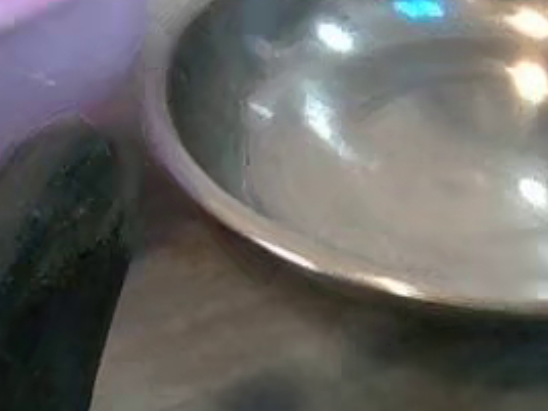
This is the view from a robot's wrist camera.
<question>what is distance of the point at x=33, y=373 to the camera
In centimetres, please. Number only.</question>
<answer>7.3</answer>
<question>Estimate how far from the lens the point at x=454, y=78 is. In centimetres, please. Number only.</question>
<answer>23.0</answer>
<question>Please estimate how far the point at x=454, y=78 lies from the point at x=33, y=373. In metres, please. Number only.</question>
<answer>0.179</answer>
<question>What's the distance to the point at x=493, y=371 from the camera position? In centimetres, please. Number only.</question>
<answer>15.9</answer>
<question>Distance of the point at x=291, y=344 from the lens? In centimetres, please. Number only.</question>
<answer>16.8</answer>
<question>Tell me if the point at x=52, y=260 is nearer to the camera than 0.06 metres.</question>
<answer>no</answer>
